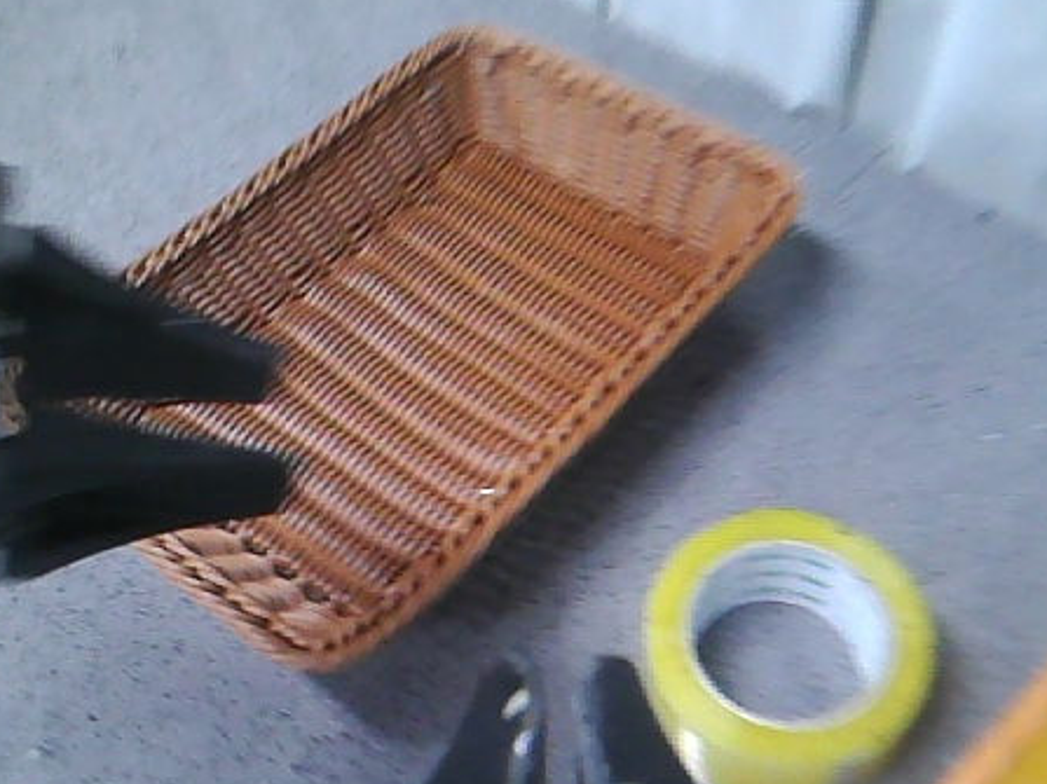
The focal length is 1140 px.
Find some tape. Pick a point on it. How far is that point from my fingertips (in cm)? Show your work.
Where the fingertips would meet: pixel (550, 743), depth ~ 11.7 cm
Tape: pixel (802, 560), depth ~ 48.9 cm
Forward = object depth - fingertip depth = 48.9 - 11.7 = 37.2 cm
Right of the fingertips ~ 11.0 cm
Down from the fingertips ~ 2.3 cm
Straight-line distance = sqrt(forward**2 + right**2 + down**2) = sqrt(37.2**2 + 11.0**2 + 2.3**2) = 38.9 cm
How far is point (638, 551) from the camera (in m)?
0.531
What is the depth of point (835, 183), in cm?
65.3
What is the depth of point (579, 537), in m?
0.536
